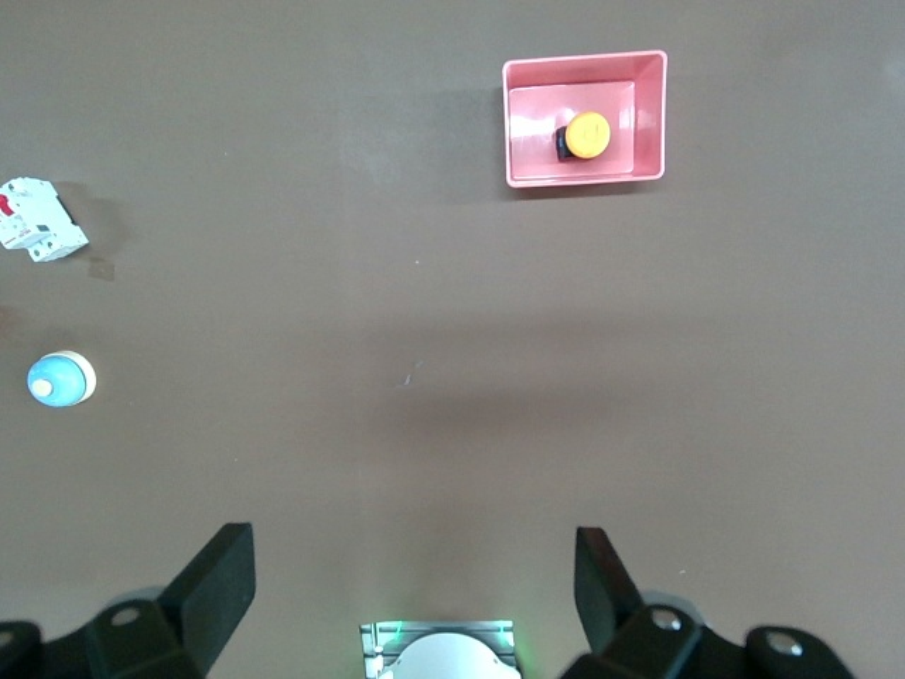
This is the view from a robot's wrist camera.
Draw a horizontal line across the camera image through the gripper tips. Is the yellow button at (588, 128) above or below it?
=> Above
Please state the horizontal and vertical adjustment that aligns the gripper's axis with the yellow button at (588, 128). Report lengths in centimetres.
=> Right 13.2 centimetres, up 21.1 centimetres
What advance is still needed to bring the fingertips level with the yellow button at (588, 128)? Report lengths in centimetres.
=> 34.5 centimetres
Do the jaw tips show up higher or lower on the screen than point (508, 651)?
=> Higher
